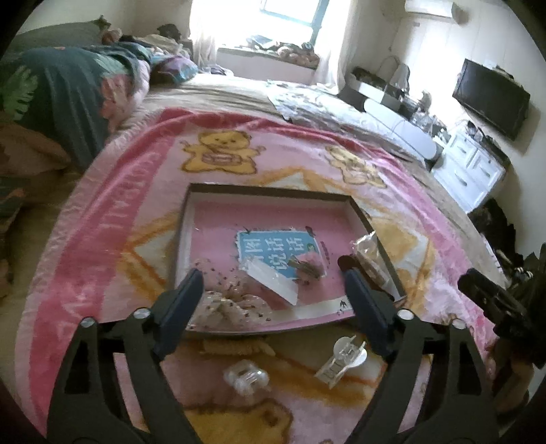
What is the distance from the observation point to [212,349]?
0.581 ft

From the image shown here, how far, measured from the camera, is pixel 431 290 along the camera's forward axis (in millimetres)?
309

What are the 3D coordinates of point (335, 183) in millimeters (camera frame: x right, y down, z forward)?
(151, -83, 485)

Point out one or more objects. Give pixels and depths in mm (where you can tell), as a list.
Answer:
- clear packet (273,278)
- white hair clip (343,359): 175 mm
- rumpled quilt (68,96)
- shallow pink-lined box (259,195): 353 mm
- television (491,97)
- plastic bag (370,254)

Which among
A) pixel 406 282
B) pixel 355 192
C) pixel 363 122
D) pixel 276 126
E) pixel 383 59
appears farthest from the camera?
pixel 383 59

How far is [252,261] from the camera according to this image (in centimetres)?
24.8

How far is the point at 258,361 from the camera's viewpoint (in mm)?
186

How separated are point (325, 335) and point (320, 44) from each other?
10.856ft

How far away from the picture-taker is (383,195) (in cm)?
50.8

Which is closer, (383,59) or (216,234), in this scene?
(216,234)

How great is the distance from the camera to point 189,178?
1.222ft

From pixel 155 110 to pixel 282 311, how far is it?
24.49 inches

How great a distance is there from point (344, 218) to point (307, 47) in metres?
2.77

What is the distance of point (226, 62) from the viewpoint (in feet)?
6.70

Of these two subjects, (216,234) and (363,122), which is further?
(363,122)

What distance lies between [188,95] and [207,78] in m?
0.52

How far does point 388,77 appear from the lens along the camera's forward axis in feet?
7.33

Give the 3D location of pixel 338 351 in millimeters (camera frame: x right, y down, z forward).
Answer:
(69, 141, 182)
